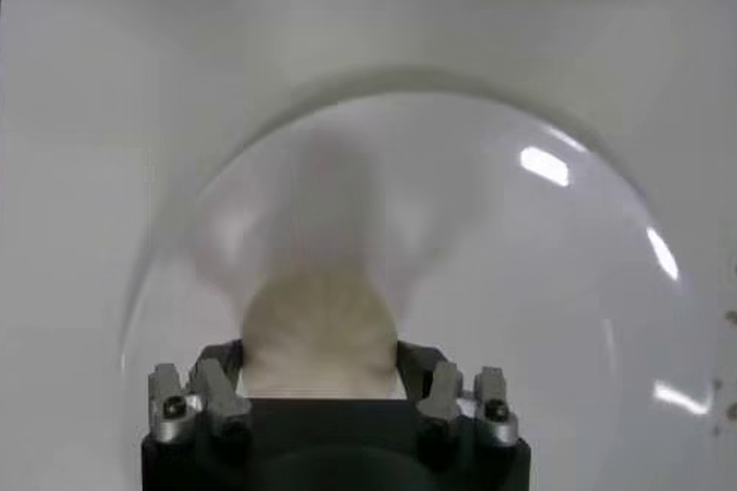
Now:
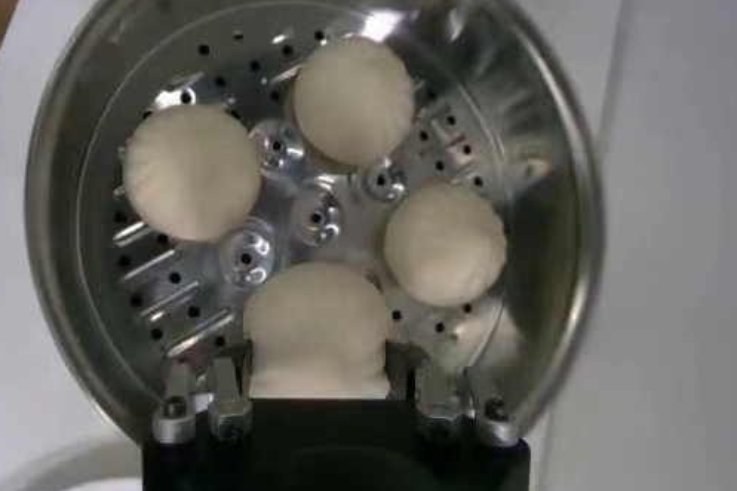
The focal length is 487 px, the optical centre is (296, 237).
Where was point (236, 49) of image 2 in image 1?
out of view
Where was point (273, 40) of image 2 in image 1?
out of view
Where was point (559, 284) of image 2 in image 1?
out of view
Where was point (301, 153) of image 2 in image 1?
out of view
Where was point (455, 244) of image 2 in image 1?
out of view
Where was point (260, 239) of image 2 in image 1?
out of view
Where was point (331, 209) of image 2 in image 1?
out of view
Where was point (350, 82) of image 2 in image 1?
out of view
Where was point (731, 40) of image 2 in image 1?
out of view
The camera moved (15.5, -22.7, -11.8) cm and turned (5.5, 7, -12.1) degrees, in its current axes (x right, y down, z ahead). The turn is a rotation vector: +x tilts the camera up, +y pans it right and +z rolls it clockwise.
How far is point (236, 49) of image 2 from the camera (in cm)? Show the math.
In image 1: out of view, so can't triangulate
Estimated depth: about 30.7 cm
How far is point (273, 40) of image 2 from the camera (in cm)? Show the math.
In image 1: out of view, so can't triangulate
Estimated depth: about 31.3 cm
